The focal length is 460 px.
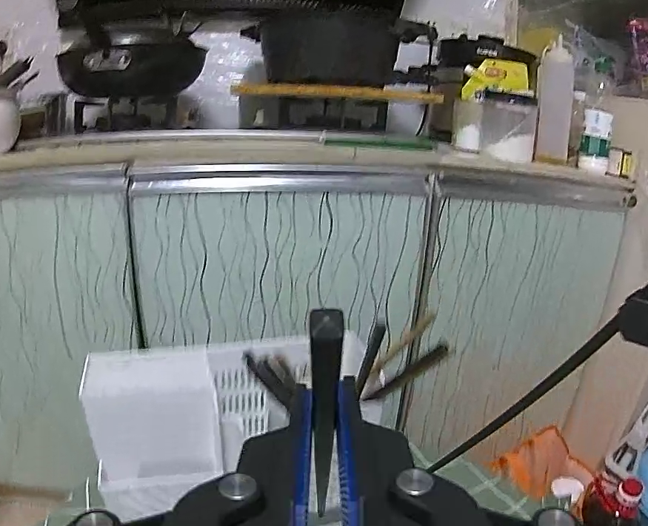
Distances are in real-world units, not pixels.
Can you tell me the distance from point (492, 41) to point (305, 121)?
48.0 centimetres

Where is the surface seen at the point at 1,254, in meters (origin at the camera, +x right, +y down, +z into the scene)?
(-0.513, -0.021, 0.594)

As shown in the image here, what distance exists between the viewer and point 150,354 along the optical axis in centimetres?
35.9

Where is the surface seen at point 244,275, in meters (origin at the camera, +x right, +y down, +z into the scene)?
(-0.120, 0.018, 0.679)

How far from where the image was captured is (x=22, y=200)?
22.68 inches

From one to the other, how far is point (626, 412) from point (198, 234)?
0.870m

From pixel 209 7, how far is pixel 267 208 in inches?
27.65

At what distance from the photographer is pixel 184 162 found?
2.009ft

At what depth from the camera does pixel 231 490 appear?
0.073m

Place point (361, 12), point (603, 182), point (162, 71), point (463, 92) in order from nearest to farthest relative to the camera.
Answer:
1. point (603, 182)
2. point (162, 71)
3. point (463, 92)
4. point (361, 12)

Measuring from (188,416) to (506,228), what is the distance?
0.585 metres

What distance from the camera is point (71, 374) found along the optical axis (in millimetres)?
683

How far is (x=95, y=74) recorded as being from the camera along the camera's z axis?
28.01 inches

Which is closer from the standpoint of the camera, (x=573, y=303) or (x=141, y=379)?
(x=141, y=379)

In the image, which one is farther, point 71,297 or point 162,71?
point 162,71

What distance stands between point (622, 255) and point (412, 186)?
488 millimetres

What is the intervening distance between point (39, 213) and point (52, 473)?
1.825ft

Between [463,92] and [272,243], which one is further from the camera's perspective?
[463,92]

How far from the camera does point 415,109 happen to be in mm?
1174

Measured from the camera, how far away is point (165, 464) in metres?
0.326

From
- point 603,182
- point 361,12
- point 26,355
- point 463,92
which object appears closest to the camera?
point 26,355

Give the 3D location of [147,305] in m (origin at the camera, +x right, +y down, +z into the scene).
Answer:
(-0.274, 0.063, 0.668)

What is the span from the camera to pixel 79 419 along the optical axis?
28.19 inches
